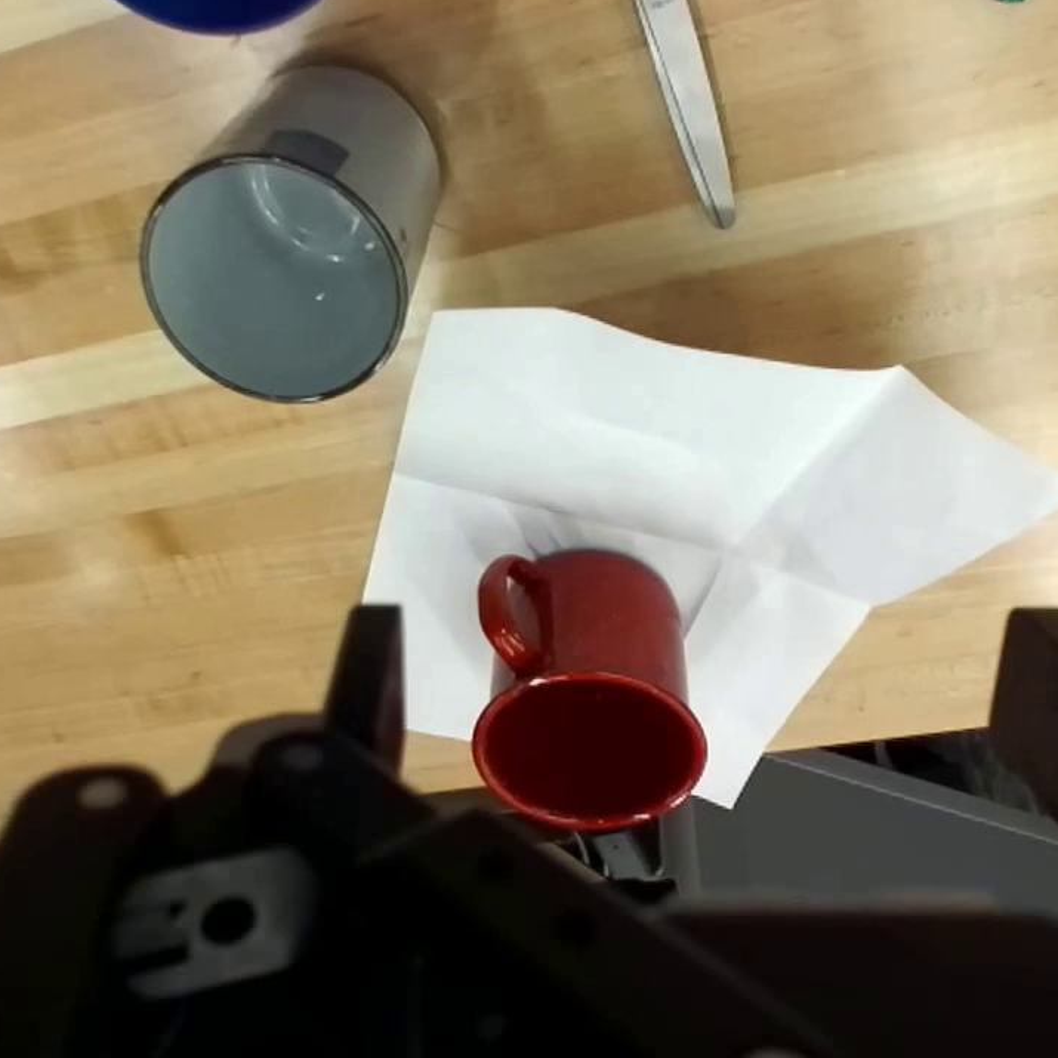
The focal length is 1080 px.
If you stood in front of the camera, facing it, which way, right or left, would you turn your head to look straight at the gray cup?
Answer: Right
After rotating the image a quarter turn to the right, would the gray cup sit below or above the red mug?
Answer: Above
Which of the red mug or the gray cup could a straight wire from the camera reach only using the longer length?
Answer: The red mug
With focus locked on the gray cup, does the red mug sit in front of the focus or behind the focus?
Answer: Behind the focus
